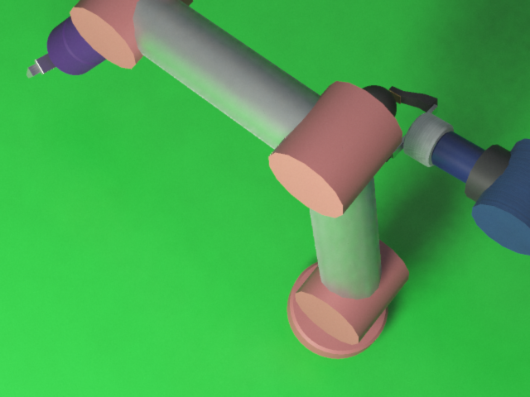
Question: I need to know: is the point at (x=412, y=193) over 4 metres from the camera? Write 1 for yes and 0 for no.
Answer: 0

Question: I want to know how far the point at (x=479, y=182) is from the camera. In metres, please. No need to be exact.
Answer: 2.0 metres

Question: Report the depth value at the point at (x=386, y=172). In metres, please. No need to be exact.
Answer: 2.3 metres

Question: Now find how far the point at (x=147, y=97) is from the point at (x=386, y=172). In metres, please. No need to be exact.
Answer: 0.4 metres

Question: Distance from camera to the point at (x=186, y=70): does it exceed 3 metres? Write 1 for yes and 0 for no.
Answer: 0

